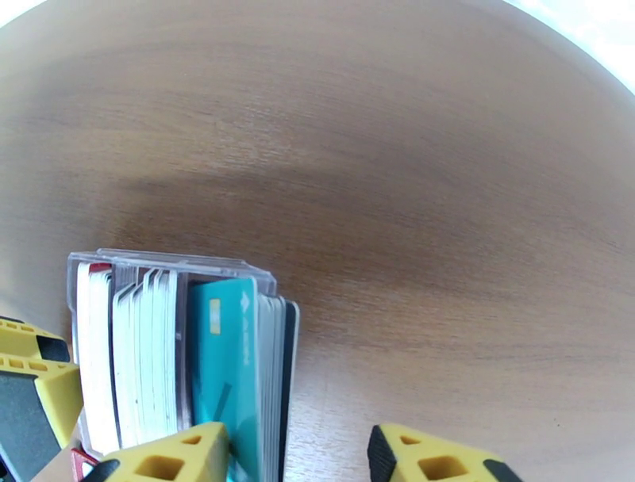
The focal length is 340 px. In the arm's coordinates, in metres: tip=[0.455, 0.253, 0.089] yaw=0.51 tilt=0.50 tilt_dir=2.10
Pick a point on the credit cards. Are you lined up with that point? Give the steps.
Credit cards: at (143, 349)
Going straight down, the gripper lands at: (319, 362)
Offset right in the picture ≈ -0.059 m
Offset up in the picture ≈ 0.020 m
Picture right, in the arm's axes = (cos(yaw), sin(yaw)) = (cos(0.51), sin(0.51)) = (0.873, 0.488)
Picture up, in the arm's axes = (-sin(yaw), cos(yaw)) = (-0.488, 0.873)
Move = offset right × picture right + offset up × picture up = -0.059 × (0.873, 0.488) + 0.020 × (-0.488, 0.873) = (-0.061, -0.011) m
Goal = tip + move = (0.455, 0.253) + (-0.061, -0.011) = (0.394, 0.242) m
Distance to move = √((-0.061)² + (-0.011)²) = 0.062 m
Lined up (within 0.02 m)? 0.062 ≥ 0.02, so no
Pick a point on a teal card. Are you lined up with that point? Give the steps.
Teal card: at (230, 357)
Going straight down, the gripper lands at: (319, 362)
Offset right in the picture ≈ -0.026 m
Offset up in the picture ≈ 0.021 m
Picture right, in the arm's axes = (cos(yaw), sin(yaw)) = (cos(0.51), sin(0.51)) = (0.873, 0.488)
Picture up, in the arm's axes = (-sin(yaw), cos(yaw)) = (-0.488, 0.873)
Move = offset right × picture right + offset up × picture up = -0.026 × (0.873, 0.488) + 0.021 × (-0.488, 0.873) = (-0.033, 0.006) m
Goal = tip + move = (0.455, 0.253) + (-0.033, 0.006) = (0.422, 0.259) m
Distance to move = √((-0.033)² + 0.006²) = 0.034 m
Lined up (within 0.02 m)? 0.034 ≥ 0.02, so no
